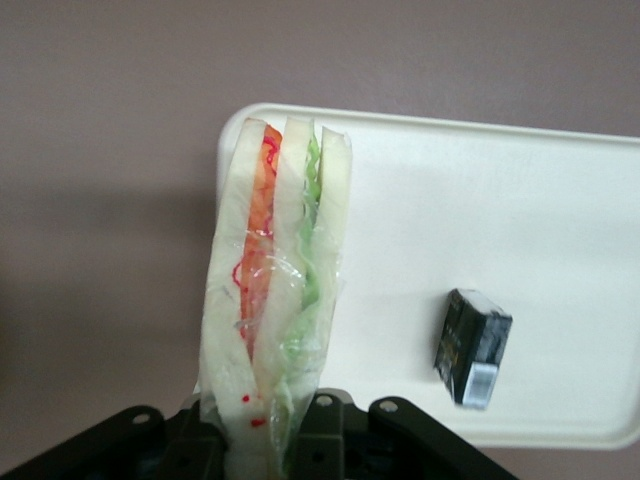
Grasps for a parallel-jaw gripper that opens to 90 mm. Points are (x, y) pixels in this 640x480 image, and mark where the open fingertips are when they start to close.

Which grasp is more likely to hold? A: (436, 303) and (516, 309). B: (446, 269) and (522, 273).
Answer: A

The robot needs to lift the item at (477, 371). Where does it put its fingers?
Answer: [[425, 340], [507, 349]]

